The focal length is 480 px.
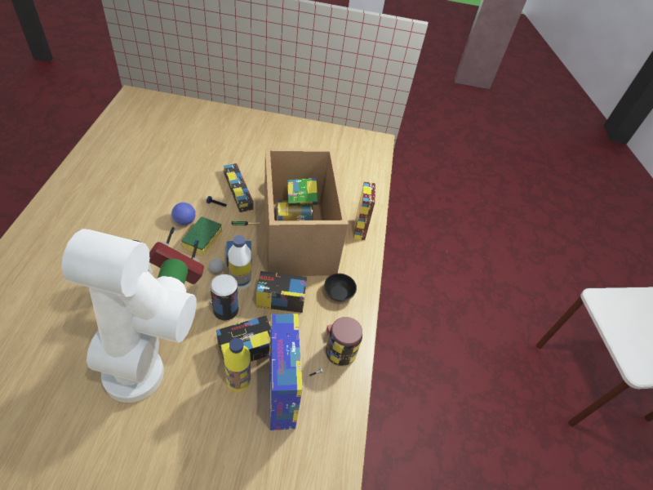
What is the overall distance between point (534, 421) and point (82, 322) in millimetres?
1870

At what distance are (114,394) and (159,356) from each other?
124mm

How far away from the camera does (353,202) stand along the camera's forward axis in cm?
159.0

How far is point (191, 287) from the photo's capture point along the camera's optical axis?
1.306m

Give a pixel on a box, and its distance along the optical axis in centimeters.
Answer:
(250, 336), 115.6 centimeters

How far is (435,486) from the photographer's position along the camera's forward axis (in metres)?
1.890

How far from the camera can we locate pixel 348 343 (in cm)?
112.2

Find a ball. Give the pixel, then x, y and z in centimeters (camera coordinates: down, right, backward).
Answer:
(216, 265), at (5.7, -30.2, -131.5)

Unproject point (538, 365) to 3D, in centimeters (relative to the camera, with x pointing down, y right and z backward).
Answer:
(57.7, 101.5, -229.3)

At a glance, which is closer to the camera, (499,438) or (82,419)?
(82,419)

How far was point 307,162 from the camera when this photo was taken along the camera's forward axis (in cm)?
142.4

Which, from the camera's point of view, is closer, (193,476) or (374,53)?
(193,476)

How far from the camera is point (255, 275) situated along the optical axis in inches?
53.39

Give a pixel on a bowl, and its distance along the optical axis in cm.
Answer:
(339, 287), 135.6 cm

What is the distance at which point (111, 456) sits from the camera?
3.323 feet

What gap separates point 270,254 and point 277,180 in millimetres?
289

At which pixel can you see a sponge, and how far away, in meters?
(202, 233), 1.392 meters

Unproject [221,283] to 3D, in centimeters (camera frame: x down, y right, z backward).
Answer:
(9.6, -25.8, -117.9)

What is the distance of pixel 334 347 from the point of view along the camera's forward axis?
1.150 m

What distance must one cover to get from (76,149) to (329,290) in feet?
3.270

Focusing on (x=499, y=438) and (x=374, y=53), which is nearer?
(x=374, y=53)
